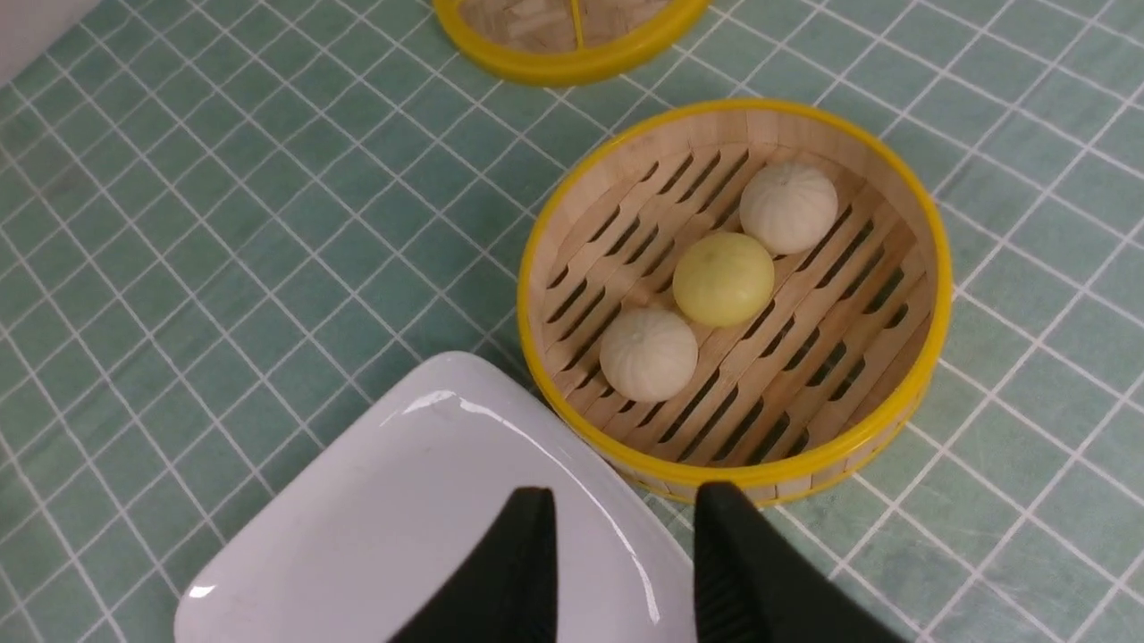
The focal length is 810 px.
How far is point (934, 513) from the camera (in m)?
0.414
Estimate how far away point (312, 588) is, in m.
0.464
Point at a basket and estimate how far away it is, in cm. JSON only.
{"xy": [800, 398], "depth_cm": 42.7}
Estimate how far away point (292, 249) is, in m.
0.576
